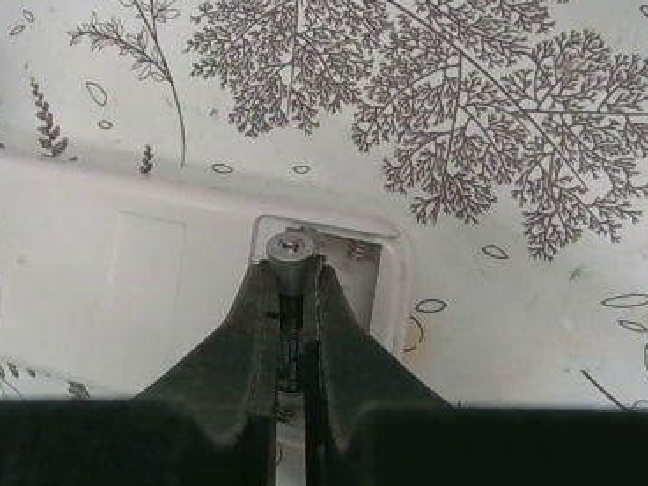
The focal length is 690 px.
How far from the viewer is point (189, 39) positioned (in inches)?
7.08

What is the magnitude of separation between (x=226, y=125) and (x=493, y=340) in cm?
8.4

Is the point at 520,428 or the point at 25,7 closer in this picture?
the point at 520,428

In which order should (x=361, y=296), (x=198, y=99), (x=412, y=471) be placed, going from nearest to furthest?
(x=412, y=471) → (x=361, y=296) → (x=198, y=99)

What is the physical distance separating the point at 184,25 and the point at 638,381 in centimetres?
13.9

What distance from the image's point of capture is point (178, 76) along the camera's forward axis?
181mm

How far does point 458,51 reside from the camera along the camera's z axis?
6.36 inches

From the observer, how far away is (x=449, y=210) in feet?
0.534

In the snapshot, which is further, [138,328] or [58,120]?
[58,120]

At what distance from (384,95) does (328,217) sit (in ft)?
0.110

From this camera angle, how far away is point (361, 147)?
0.168 meters

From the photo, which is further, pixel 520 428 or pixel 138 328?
pixel 138 328

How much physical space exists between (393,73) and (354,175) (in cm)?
2.6

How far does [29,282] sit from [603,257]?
0.137 meters

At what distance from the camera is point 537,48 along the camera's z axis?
6.17 inches

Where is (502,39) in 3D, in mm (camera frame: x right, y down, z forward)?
(41, -47, 159)

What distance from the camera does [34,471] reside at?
0.032 m

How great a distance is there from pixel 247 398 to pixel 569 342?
0.099m

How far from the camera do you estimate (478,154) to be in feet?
0.527

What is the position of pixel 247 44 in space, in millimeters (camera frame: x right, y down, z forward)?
(-20, -51, 175)

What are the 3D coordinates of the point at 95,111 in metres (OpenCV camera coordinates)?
(-0.063, -0.036, 0.187)

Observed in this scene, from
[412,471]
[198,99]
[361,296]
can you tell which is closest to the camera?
[412,471]

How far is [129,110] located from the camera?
18.5 cm
